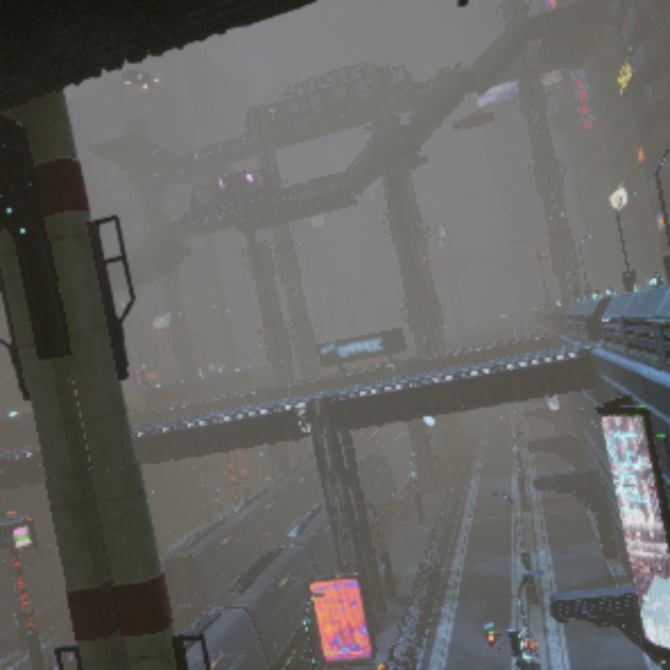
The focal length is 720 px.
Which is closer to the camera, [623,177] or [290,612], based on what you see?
[290,612]

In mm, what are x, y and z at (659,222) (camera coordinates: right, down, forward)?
(25547, -8705, 59105)

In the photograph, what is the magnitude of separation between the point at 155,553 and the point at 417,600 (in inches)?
953

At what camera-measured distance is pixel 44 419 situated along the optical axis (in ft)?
50.2

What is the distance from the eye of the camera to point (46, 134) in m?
15.0

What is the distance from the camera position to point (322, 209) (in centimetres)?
7151

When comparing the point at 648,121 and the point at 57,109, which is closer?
the point at 57,109

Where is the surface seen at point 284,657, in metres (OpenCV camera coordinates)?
(-2.22, 13.70, 30.07)

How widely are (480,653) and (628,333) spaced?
15894mm

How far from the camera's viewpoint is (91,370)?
1494 cm

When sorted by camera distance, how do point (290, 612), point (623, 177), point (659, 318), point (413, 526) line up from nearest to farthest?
point (659, 318), point (290, 612), point (413, 526), point (623, 177)

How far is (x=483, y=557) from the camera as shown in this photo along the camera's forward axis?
4415 cm

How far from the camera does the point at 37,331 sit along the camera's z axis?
14.5m

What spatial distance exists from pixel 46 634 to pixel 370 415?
27.2m

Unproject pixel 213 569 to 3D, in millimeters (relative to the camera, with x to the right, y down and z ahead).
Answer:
(-7015, 13482, 40640)

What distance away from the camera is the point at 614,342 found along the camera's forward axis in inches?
1114

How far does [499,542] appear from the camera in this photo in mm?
46704

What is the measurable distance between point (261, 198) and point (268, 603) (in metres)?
47.8

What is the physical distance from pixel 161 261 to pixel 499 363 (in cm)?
4987

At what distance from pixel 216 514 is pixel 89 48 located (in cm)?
6589

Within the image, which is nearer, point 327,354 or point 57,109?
point 57,109

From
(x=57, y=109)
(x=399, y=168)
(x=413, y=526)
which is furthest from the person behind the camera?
(x=399, y=168)

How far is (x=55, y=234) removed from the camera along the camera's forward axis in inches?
593
